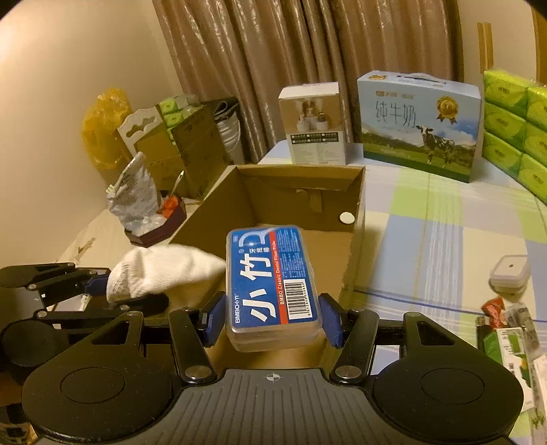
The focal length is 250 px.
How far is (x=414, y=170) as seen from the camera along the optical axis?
1.693 feet

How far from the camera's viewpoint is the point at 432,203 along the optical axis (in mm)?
431

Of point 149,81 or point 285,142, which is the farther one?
point 149,81

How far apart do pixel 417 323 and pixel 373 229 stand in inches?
14.65

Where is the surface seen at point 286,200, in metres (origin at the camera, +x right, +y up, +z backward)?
(0.023, 0.061, -0.428)

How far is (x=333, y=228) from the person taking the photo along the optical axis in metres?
0.433

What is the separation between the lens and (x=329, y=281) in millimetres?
369

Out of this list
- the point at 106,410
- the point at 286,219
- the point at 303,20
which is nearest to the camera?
the point at 106,410

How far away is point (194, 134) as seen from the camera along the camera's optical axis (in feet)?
3.806

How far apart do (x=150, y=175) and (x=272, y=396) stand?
1213mm

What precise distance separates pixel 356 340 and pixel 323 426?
37mm

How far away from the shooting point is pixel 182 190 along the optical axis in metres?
1.188

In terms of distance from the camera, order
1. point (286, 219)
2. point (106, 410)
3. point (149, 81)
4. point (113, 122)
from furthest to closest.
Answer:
point (149, 81) > point (113, 122) > point (286, 219) > point (106, 410)

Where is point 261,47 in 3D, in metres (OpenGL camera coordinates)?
(-0.070, 1.116, -1.214)

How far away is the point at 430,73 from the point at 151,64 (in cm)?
184.4

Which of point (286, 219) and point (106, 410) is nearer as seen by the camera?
point (106, 410)

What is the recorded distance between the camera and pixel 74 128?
1090 mm

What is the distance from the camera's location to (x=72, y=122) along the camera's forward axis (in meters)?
1.065

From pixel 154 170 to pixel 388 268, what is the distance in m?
1.157

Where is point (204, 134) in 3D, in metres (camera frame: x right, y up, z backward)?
(-0.360, 0.542, -1.245)

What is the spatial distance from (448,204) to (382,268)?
0.219m

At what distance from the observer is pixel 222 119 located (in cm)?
136.9

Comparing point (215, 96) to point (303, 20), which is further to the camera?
point (215, 96)
